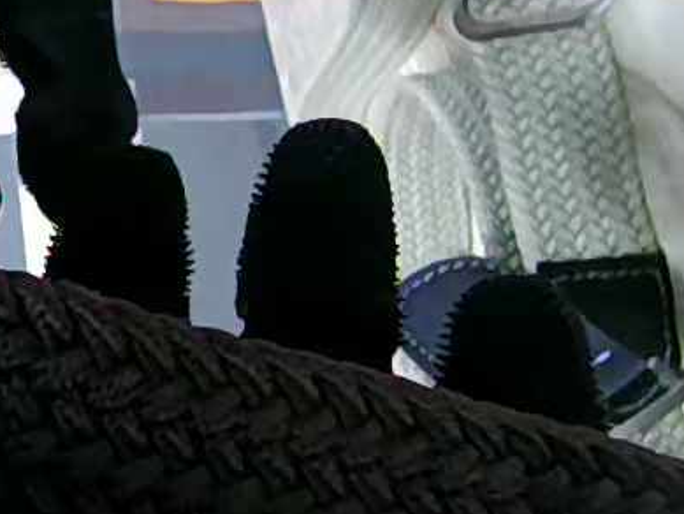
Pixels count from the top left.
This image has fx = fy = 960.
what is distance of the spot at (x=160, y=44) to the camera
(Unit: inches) 21 in
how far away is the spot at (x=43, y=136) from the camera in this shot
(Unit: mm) 153 mm
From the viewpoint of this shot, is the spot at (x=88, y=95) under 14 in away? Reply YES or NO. YES
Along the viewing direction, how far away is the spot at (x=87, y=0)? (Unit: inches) 6 in
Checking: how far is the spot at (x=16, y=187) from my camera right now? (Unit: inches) 18 in
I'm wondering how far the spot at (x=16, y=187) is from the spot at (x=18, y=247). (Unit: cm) 3 cm
